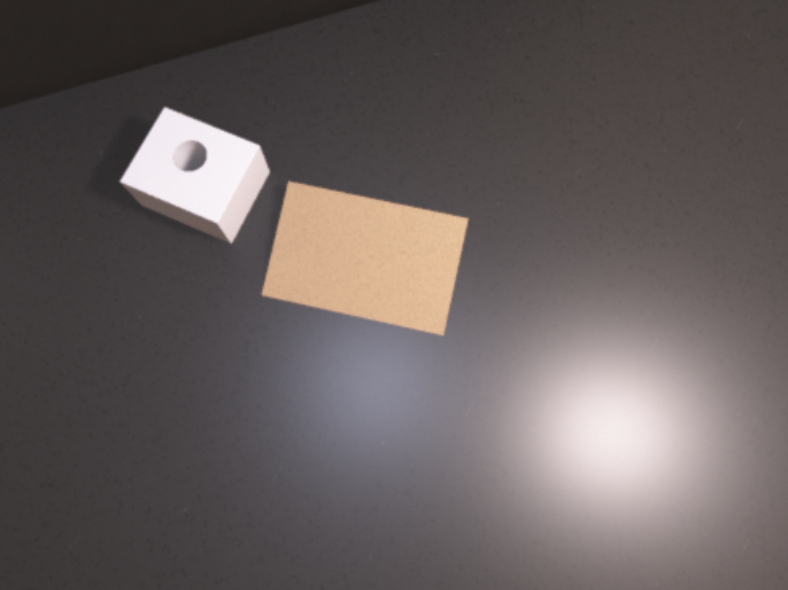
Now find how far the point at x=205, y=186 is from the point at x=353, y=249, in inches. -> 5.1 inches
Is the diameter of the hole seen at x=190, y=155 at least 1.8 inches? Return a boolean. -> false
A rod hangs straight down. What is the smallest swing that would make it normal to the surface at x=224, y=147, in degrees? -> 0°
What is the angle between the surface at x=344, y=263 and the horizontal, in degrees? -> 11°
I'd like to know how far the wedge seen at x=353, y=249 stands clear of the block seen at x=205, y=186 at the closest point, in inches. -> 1.0 inches
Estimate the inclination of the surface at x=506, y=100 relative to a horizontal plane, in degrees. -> 0°
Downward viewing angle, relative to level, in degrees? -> 75°
